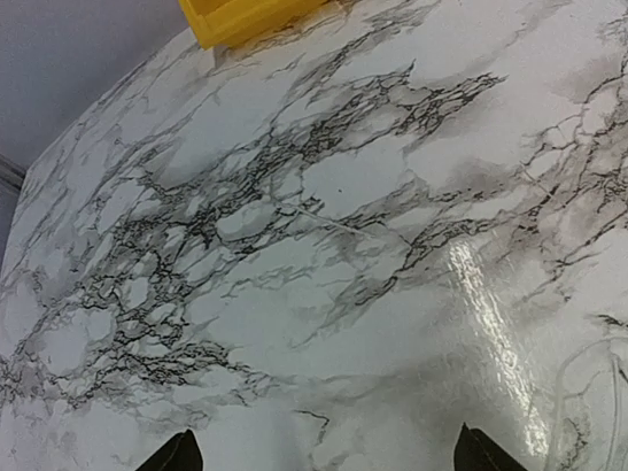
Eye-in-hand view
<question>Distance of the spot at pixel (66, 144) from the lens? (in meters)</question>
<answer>0.44 m</answer>
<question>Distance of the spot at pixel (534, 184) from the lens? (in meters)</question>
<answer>0.15 m</answer>
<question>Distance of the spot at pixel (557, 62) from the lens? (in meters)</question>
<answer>0.17 m</answer>
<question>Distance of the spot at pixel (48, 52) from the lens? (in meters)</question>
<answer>0.40 m</answer>
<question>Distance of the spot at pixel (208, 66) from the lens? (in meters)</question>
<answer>0.33 m</answer>
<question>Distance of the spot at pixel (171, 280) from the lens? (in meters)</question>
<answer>0.22 m</answer>
